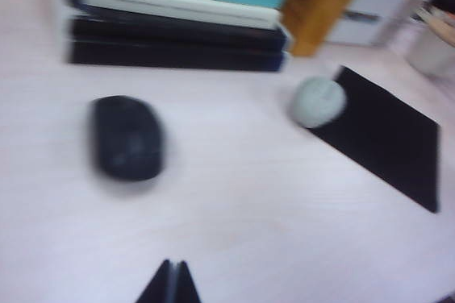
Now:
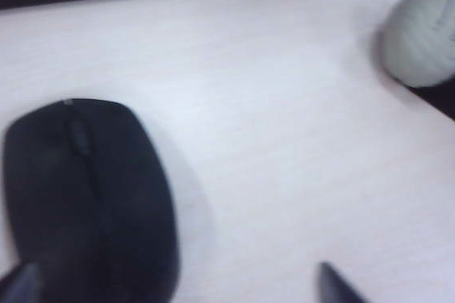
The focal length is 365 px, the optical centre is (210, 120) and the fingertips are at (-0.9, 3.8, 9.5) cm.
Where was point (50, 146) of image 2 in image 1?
[114, 105]
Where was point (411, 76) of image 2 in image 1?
[305, 119]
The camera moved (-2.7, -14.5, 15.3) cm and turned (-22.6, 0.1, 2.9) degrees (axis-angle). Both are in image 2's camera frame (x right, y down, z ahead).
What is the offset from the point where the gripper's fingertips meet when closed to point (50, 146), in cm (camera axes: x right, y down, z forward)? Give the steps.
Match in image 1: (114, 105)
Lens distortion: small
Without the rotation = (114, 105) rotated by (22.6, -0.1, -2.9) degrees = (99, -44)
Disparity in y = -44 - 146 = -190 px
Pixels from centre = -44 - 120 = -164 px
Depth = (focal length * move down - pixels from centre * move ahead) / disparity = (365 * (-14.5) - (-164) * 15.3) / (-190) = (-5292.5 - (-2509.2)) / (-190) = -2783.3 / (-190) = 14.6 cm
Right of the camera = (x - centre x) * depth / focal length = (50 - 210) * 14.6 / 365 = -6.4 cm
Down from the camera = (y - centre y) * depth / focal length = (146 - 120) * 14.6 / 365 = 1.0 cm
From the fingertips = (right, down, depth) - fingertips = (-6.4, 1.0, 14.6) - (-0.9, 3.8, 9.5) = (-5.5, -2.8, 5.1) cm
Between the fingers? no
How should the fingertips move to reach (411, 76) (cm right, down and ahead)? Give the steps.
Match in image 1: (305, 119)
Lens distortion: small
Without the rotation = (305, 119) rotated by (22.6, -0.1, -2.9) degrees = (308, -39)
Disparity in y = -39 - 76 = -115 px
Pixels from centre = -39 - 120 = -159 px
Depth = (focal length * move down - pixels from centre * move ahead) / disparity = (365 * (-14.5) - (-159) * 15.3) / (-115) = (-5292.5 - (-2432.7)) / (-115) = -2859.8 / (-115) = 24.9 cm
Right of the camera = (x - centre x) * depth / focal length = (411 - 210) * 24.9 / 365 = 13.7 cm
Down from the camera = (y - centre y) * depth / focal length = (76 - 120) * 24.9 / 365 = -3.0 cm
From the fingertips = (right, down, depth) - fingertips = (13.7, -3.0, 24.9) - (-0.9, 3.8, 9.5) = (14.6, -6.8, 15.4) cm
Between the fingers? no
